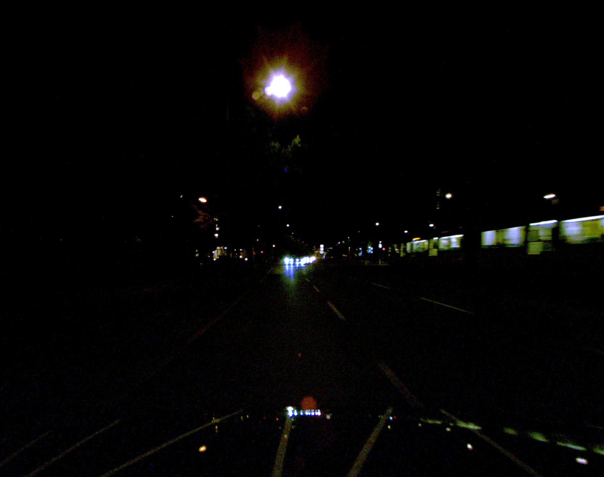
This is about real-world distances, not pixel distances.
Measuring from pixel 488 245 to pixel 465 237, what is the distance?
7.42 feet

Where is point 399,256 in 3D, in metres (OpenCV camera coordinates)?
(11.43, 2.25, 33.99)

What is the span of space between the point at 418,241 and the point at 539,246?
14.2 metres

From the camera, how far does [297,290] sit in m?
14.9

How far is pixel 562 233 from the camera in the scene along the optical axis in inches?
523

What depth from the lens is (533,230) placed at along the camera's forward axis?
14911 mm

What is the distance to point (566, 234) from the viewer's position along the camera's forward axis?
1312cm

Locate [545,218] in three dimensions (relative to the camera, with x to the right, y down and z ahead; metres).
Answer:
(11.62, -0.89, 14.26)

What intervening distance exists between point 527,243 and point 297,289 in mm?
14486

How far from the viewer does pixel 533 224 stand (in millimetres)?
14920

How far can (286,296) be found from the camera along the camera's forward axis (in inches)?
506

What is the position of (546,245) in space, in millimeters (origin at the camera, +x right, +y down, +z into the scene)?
(11514, 419, 13996)

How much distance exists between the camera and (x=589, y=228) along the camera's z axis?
48.2 ft

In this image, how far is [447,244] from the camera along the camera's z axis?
78.8 feet

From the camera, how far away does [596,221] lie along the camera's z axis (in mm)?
13901
